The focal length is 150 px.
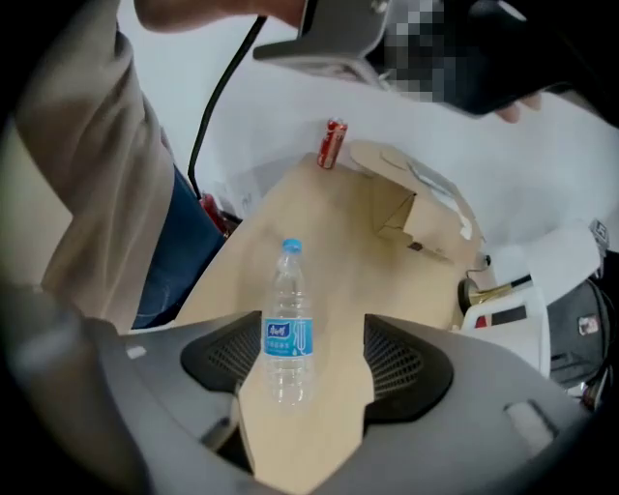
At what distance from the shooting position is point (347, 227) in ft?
1.099

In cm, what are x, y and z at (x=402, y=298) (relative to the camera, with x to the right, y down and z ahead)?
(19.3, 11.3, 27.1)

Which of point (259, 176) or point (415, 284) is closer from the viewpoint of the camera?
point (415, 284)

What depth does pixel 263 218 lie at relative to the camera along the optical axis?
306mm

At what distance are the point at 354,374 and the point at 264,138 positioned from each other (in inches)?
27.45

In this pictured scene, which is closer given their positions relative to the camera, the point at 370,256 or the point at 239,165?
the point at 370,256

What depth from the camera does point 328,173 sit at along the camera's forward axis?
16.98 inches

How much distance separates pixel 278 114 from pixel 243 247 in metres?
0.435

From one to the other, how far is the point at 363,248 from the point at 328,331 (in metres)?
0.184

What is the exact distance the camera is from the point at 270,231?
294 mm

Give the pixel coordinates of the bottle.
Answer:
(287,329)

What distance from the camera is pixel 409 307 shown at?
26.3 cm

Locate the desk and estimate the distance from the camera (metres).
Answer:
(329, 223), 0.331 metres

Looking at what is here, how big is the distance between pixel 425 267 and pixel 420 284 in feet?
0.190

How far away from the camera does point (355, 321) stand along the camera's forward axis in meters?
0.236

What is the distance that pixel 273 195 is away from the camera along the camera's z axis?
345 millimetres

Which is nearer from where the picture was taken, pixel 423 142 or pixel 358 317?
pixel 358 317

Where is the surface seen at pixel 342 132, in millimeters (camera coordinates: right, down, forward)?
(85, -309, 339)

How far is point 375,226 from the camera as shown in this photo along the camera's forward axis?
343 millimetres
